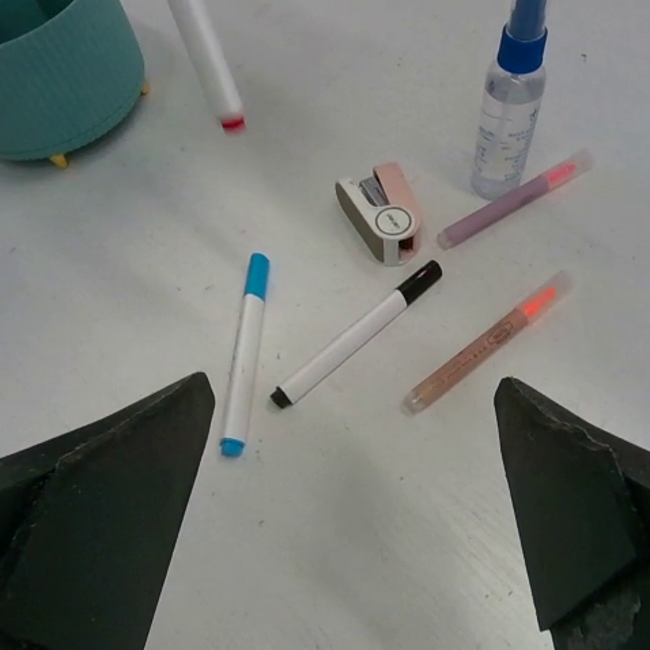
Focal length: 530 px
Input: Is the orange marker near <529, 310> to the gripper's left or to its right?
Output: right
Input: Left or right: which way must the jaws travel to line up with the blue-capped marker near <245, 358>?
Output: left
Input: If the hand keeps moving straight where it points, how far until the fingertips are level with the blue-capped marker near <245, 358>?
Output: about 9.4 cm
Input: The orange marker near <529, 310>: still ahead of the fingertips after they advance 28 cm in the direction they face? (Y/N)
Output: N
